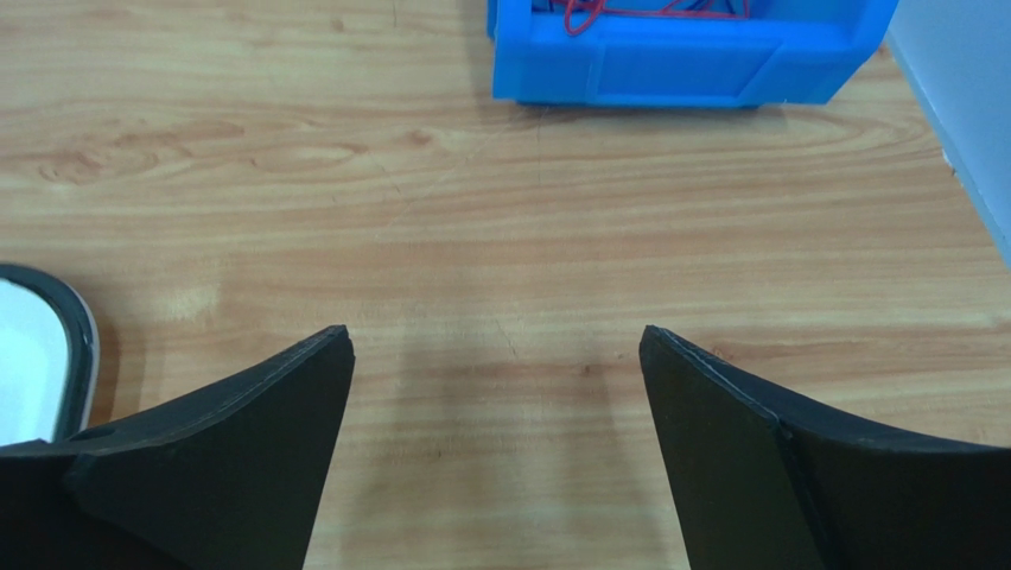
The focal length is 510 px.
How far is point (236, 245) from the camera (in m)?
0.208
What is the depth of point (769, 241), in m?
0.227
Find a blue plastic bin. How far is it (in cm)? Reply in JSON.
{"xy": [774, 58], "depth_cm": 20.5}
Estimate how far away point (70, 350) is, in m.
0.172
